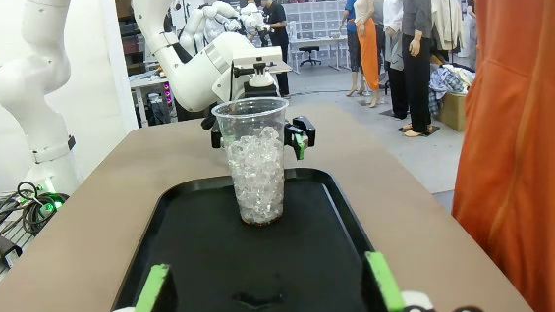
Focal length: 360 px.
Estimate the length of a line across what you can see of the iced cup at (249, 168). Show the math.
Actual size ~ 15.6 cm
Edge pixels: (249, 98), (249, 223)
Size in the image = 223 - 98 = 125 px
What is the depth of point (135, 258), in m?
0.384
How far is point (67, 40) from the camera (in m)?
1.728
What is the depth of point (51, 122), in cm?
78.6
